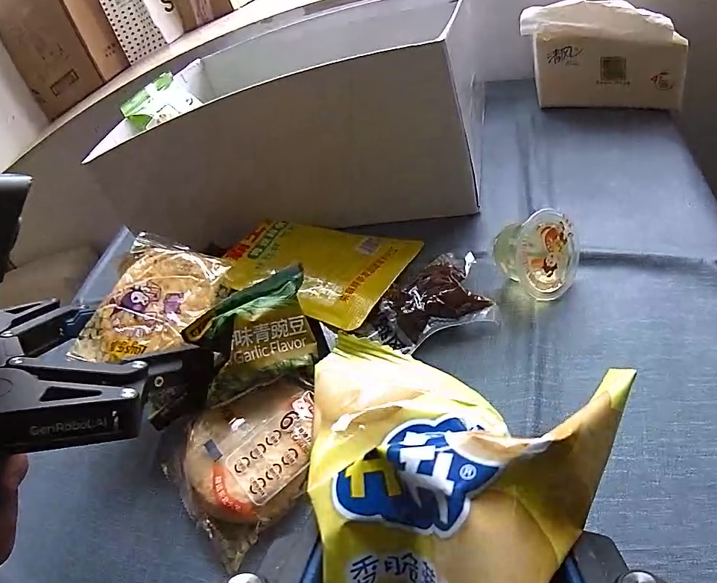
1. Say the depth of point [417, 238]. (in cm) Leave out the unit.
29.2
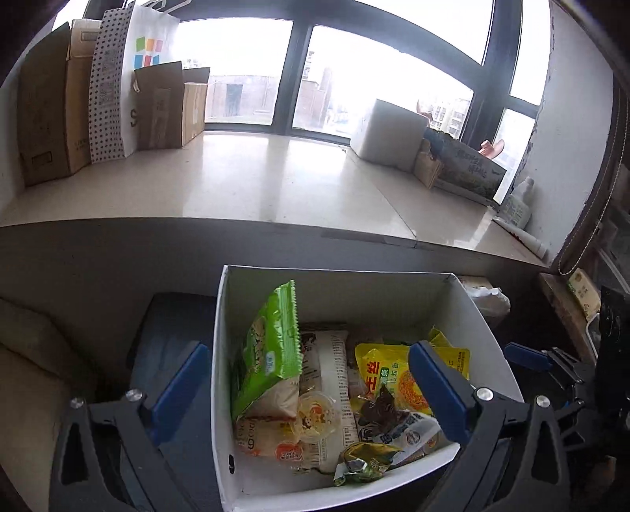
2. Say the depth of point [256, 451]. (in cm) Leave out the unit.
17.6
